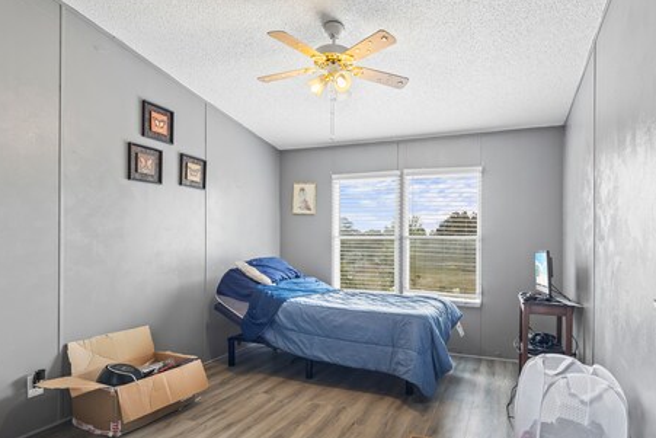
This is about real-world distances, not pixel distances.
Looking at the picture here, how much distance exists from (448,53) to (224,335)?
3658 mm

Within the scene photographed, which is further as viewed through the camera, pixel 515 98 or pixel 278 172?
pixel 278 172

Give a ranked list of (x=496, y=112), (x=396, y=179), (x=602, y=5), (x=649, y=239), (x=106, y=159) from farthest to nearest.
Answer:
(x=396, y=179)
(x=496, y=112)
(x=106, y=159)
(x=602, y=5)
(x=649, y=239)

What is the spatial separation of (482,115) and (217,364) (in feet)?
12.9

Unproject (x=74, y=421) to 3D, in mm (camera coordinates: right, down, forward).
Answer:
(-1727, 1411, 2630)

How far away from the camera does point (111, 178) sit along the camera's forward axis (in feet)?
10.5

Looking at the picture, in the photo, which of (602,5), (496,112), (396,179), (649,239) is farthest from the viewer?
(396,179)

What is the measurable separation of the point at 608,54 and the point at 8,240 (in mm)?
3865

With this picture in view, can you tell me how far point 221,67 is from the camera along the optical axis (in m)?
3.41

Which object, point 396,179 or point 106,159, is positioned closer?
point 106,159

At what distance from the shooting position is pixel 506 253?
4196 millimetres

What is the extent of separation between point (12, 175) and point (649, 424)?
12.1ft

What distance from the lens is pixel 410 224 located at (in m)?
4.77

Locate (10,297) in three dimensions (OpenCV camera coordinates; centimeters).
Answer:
(-197, 51, 250)

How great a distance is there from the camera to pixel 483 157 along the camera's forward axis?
439cm

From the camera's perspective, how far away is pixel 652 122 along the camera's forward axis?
1.41m

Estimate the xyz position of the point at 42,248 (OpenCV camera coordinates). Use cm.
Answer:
(-190, 22, 269)

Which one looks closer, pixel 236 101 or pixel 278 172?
pixel 236 101

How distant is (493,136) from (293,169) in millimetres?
2785

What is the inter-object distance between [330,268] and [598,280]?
3442 mm

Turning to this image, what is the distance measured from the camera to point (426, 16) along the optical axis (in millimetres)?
2470

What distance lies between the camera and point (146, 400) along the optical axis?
2.56 meters

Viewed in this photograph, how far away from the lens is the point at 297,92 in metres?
3.77
